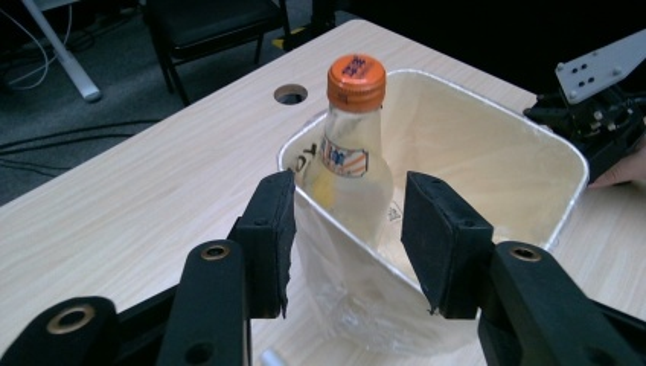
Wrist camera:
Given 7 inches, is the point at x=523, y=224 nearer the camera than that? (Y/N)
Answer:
N.
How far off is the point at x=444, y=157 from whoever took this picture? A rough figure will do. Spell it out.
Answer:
Twelve inches.
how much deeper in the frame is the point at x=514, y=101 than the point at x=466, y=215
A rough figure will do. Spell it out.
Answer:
Fifteen inches.
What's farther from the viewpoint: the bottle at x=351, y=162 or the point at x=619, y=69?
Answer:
The point at x=619, y=69.
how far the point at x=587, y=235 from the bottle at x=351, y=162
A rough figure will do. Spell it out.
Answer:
Twelve inches.
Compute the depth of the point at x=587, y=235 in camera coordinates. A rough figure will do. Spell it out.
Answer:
Thirteen inches.
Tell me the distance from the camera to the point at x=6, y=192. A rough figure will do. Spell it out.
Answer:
Forty-five inches.
